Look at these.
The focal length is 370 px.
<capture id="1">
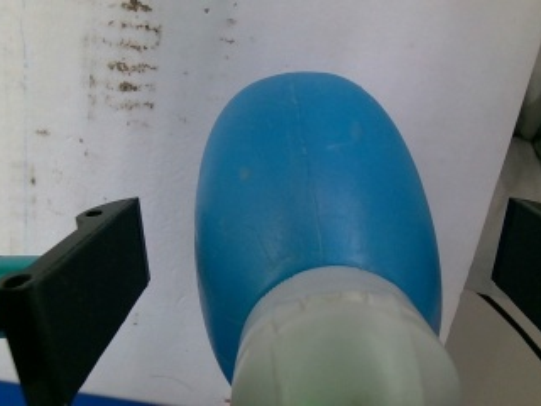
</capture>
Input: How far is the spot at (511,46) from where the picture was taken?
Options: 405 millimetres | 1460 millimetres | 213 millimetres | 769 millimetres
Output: 213 millimetres
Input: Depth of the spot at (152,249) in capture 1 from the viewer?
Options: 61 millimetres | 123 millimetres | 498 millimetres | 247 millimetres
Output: 247 millimetres
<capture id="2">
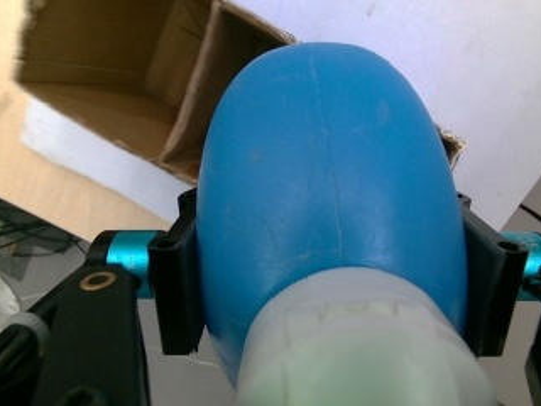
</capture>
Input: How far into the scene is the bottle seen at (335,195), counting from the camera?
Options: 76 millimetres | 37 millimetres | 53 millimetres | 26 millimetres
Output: 76 millimetres
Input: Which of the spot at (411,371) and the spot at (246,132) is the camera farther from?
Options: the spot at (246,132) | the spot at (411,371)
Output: the spot at (246,132)
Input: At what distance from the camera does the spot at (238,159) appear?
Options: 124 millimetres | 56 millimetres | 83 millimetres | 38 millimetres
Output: 83 millimetres
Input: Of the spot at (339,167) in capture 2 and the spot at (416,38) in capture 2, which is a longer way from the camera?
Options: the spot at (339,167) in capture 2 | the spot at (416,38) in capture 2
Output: the spot at (416,38) in capture 2
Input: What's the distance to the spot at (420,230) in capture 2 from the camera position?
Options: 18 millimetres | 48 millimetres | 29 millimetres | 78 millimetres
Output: 78 millimetres
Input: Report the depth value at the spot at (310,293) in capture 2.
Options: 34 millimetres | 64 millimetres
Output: 64 millimetres
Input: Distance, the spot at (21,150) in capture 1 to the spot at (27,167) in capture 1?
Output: 10 millimetres.
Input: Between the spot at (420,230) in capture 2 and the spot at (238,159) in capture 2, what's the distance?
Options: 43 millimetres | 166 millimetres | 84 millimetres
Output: 43 millimetres
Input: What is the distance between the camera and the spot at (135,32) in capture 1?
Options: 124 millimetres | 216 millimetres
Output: 216 millimetres
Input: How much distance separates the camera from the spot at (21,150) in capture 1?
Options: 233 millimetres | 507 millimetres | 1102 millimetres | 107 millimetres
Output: 233 millimetres
